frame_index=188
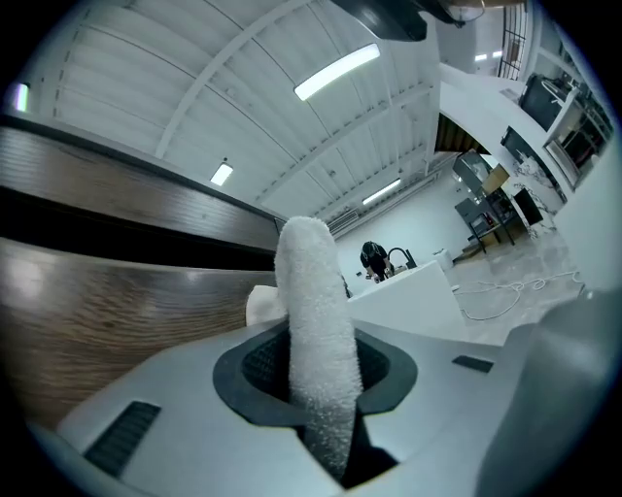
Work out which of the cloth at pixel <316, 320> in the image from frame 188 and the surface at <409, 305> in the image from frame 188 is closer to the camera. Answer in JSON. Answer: {"estimate": "cloth at pixel <316, 320> in the image from frame 188"}
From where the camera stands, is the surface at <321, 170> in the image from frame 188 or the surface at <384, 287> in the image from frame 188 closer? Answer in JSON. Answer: {"estimate": "surface at <384, 287> in the image from frame 188"}
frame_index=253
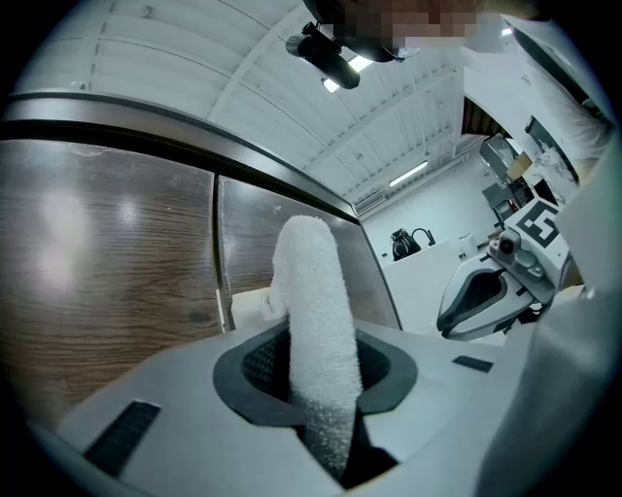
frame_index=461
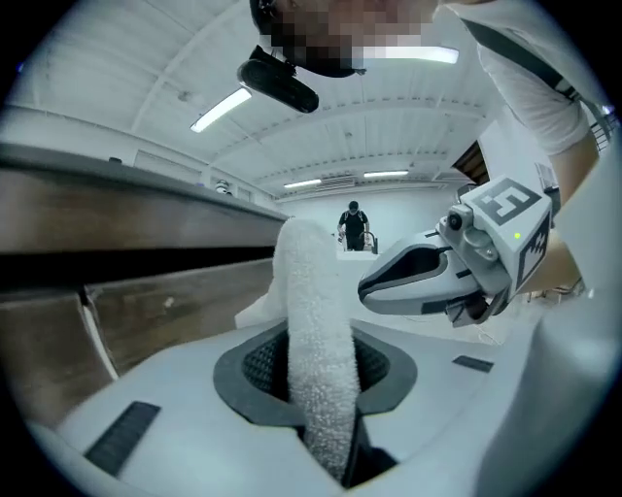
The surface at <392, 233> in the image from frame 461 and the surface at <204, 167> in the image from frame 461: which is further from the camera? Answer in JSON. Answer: {"estimate": "surface at <392, 233> in the image from frame 461"}
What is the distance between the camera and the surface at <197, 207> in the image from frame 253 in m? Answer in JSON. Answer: {"estimate_m": 0.11}
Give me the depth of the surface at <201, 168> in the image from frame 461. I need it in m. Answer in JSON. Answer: {"estimate_m": 3.07}
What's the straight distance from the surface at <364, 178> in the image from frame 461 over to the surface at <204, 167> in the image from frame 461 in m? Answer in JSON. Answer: {"estimate_m": 4.90}
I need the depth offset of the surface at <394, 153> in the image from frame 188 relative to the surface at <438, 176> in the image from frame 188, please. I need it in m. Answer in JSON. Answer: {"estimate_m": -0.68}
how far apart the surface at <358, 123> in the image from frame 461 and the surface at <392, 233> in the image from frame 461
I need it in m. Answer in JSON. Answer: {"estimate_m": 3.52}
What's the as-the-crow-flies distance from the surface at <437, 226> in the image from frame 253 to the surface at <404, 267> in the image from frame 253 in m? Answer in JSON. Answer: {"estimate_m": 4.26}
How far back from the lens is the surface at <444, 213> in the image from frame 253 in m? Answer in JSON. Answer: {"estimate_m": 3.62}
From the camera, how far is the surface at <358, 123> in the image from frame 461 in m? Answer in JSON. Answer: {"estimate_m": 2.39}
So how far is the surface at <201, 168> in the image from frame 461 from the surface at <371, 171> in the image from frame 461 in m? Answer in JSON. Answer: {"estimate_m": 4.94}
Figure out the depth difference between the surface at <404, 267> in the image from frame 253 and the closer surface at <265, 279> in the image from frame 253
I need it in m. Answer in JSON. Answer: {"estimate_m": 0.97}
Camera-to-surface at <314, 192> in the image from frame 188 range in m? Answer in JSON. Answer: {"estimate_m": 3.58}
